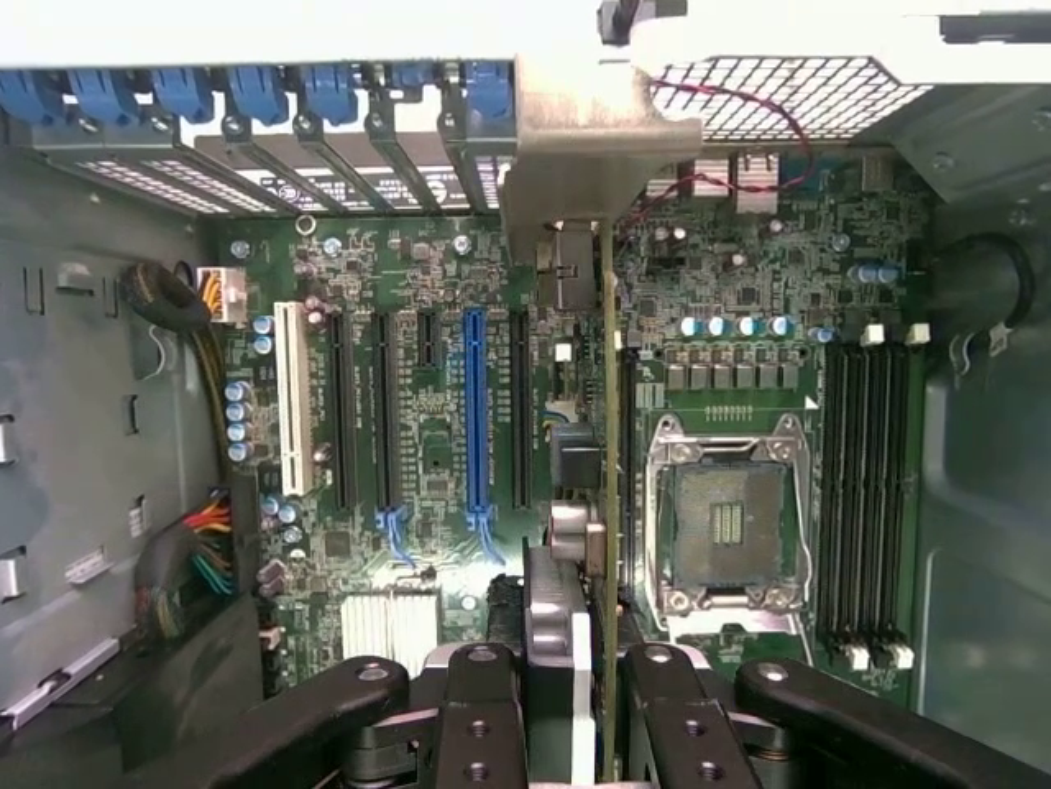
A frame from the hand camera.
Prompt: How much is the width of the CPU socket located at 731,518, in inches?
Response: 3.0

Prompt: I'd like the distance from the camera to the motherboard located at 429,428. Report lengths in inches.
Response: 11.7

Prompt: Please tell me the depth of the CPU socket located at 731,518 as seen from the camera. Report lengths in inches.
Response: 11.8

